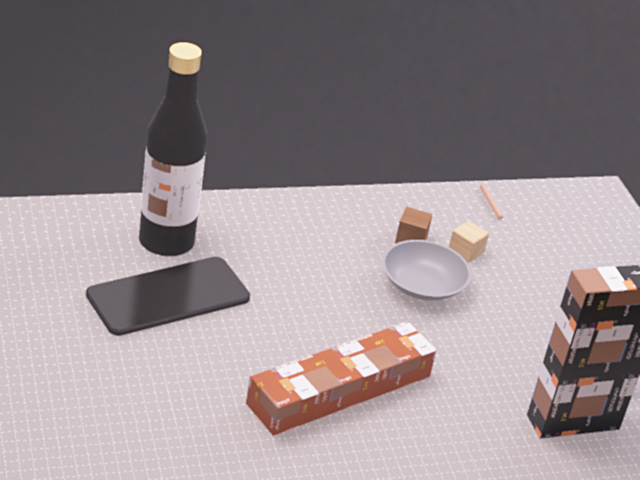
Input: How far is the phone near (167, 295) from the block near (413, 225)? No need to be exact.
Output: around 1 foot
Input: Camera-to-box near (590, 355) range? No need to be exact.
Output: around 4 feet
Input: For this image, determine the depth of the phone near (167, 295). No need to be exact.
Output: around 5 feet
Input: Given the block near (413, 225) and point (217, 144), return the one closer to the camera.
Output: the block near (413, 225)
Input: How far off is point (157, 166) from whoever took this picture? No need to be exact.
Output: around 5 feet
Input: Tell me how far into the scene point (336, 295) sits, measured from the camera. No need to be exact.
Output: around 5 feet
